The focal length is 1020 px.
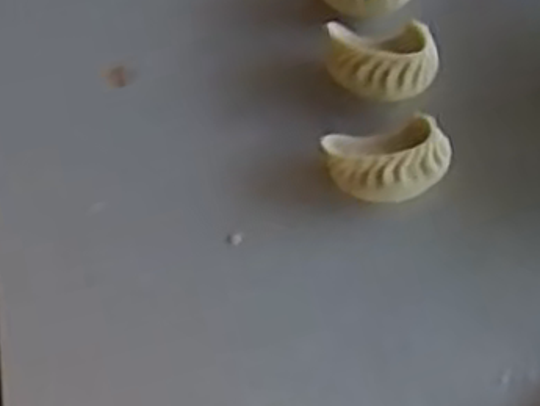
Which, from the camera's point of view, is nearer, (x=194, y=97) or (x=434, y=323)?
(x=434, y=323)

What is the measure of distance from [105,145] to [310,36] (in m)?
0.142

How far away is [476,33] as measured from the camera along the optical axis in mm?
641

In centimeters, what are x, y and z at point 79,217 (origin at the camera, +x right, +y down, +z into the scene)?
(-10.8, 0.8, 57.7)

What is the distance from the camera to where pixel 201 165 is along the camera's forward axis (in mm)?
602

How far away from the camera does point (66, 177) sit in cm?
58.3

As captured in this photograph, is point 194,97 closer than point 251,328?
No

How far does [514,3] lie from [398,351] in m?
0.249

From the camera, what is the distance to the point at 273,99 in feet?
2.038

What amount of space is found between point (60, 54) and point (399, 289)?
0.814ft

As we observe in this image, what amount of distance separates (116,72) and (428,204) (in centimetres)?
20.3

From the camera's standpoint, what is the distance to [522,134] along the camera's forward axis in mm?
616

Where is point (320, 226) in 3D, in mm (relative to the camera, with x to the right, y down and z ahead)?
(29, 13, 586)

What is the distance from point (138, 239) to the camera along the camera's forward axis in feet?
1.903

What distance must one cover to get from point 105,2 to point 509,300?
30.8 centimetres

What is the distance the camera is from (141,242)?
580 mm

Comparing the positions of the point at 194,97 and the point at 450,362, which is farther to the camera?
the point at 194,97

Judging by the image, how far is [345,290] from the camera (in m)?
0.570

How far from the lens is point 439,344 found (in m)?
0.558

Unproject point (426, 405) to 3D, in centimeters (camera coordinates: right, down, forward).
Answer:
(8.2, 10.6, 54.5)

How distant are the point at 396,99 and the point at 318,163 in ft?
0.201
